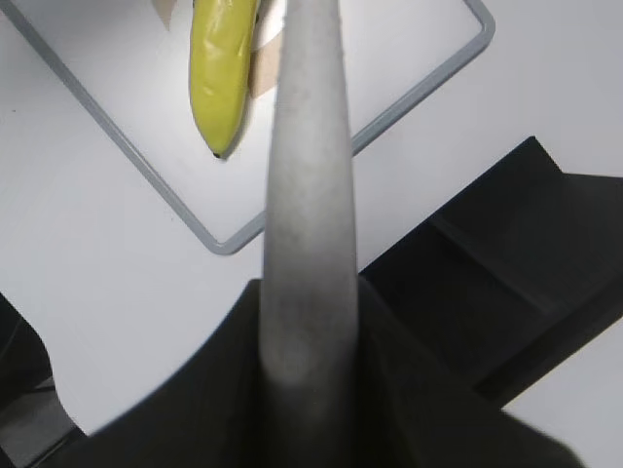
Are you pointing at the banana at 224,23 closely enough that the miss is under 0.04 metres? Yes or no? no
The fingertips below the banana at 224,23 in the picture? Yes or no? yes
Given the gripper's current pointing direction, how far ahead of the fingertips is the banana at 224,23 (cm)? 17.6 centimetres
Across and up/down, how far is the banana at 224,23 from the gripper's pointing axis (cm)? 4.1 centimetres left; 6.0 centimetres up
